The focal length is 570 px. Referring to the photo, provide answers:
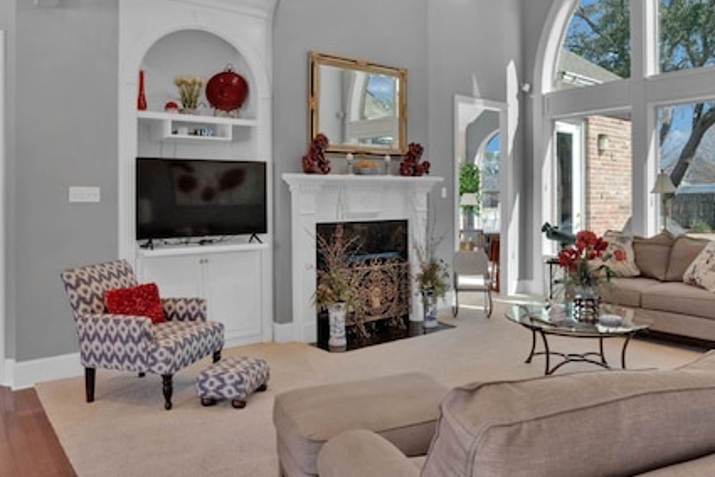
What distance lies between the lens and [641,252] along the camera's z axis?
5.62 m

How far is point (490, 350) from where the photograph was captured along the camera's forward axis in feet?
16.0

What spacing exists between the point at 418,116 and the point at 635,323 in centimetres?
332

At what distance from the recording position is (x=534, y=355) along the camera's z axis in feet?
15.1

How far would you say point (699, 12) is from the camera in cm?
591

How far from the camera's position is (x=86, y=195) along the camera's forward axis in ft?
14.1

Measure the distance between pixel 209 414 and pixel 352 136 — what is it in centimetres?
314

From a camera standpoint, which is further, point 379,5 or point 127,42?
point 379,5

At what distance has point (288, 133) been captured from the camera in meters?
5.23

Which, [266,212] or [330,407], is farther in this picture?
[266,212]

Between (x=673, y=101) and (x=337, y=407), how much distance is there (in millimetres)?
5658

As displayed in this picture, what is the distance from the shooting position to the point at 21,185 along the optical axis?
404 cm

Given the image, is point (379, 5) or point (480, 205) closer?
point (379, 5)

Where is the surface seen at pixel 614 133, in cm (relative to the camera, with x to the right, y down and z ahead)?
(317, -130, 679)

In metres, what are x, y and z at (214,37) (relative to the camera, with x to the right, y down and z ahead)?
(-1.28, -1.80, 5.05)

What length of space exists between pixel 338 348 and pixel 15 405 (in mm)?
2357

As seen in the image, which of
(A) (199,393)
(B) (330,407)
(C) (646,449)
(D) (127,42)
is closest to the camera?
(C) (646,449)

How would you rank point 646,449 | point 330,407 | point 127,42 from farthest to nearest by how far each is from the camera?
1. point 127,42
2. point 330,407
3. point 646,449

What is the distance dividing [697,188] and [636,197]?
64 cm

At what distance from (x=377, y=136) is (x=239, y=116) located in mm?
1494

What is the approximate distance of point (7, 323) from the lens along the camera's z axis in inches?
162

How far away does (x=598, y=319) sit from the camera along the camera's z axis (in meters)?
3.79

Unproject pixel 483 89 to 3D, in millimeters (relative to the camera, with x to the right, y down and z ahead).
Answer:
(1590, -1878, 6988)
